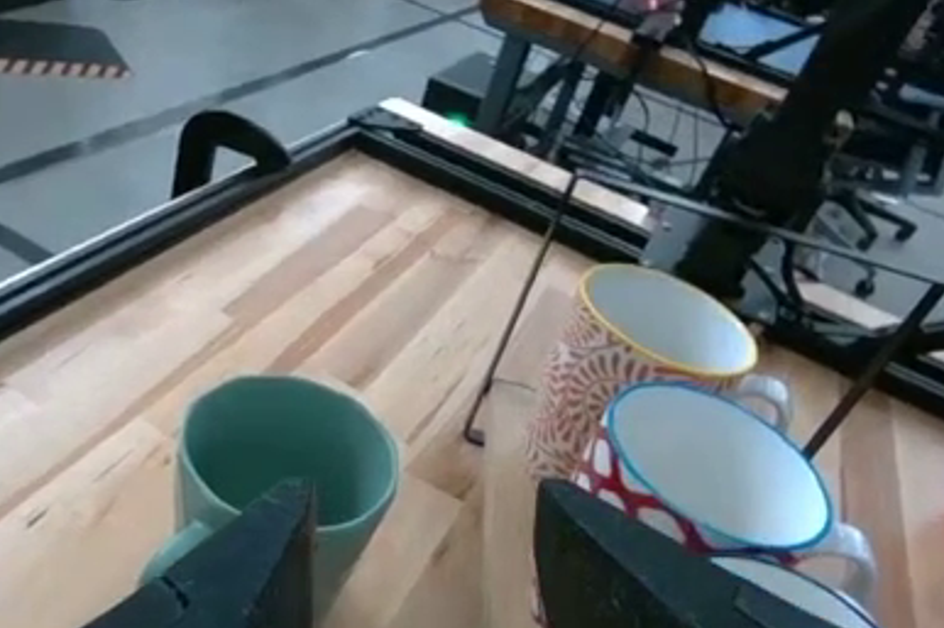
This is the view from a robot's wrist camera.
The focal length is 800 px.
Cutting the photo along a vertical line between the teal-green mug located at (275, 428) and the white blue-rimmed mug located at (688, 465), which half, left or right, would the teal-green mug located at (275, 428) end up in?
left

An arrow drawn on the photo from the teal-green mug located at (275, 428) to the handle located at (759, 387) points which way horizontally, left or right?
right

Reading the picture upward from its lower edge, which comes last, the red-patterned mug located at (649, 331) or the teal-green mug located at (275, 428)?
the red-patterned mug

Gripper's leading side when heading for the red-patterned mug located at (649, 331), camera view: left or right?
right

